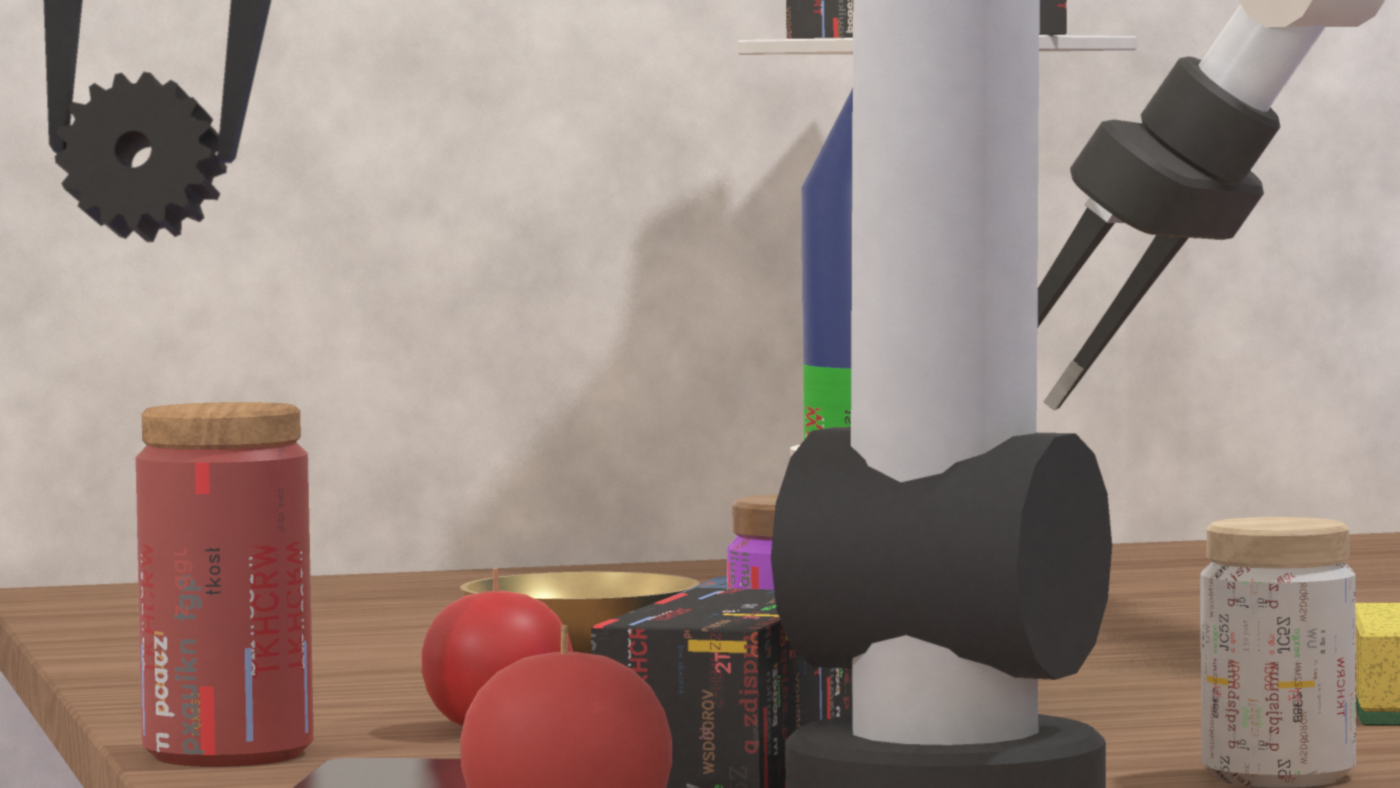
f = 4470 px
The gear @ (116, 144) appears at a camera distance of 1.19 metres.
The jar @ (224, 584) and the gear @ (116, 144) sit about 0.66 metres from each other.
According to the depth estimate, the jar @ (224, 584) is 1.84 metres from the camera.
